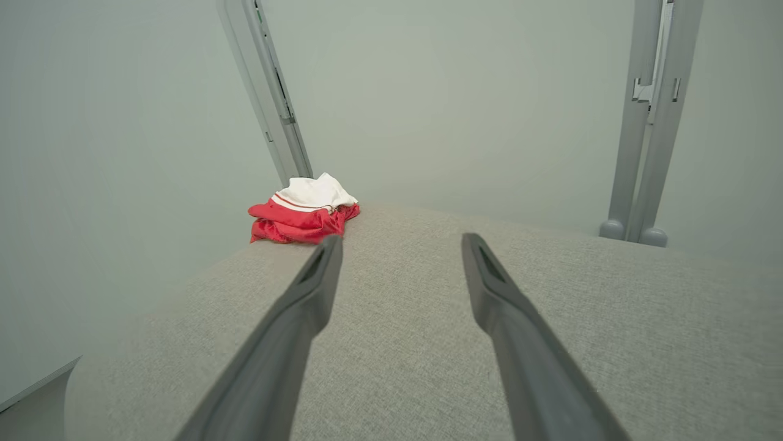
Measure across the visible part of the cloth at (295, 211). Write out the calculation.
Actual size ~ 18.1 cm
Endpoints: (257, 218), (357, 202)
Size in the image = sqrt((357 - 257)**2 + (218 - 202)**2) = 101 px
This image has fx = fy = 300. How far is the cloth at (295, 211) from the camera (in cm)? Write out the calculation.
Distance = focal length * actual size / size in the image = 300 * 18.1 / 101 = 53.8 cm
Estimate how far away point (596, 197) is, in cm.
59.7
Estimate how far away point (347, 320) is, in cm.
29.6
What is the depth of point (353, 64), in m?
0.831
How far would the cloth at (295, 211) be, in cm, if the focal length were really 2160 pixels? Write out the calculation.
Distance = focal length * actual size / size in the image = 2160 * 18.1 / 101 = 387.1 cm
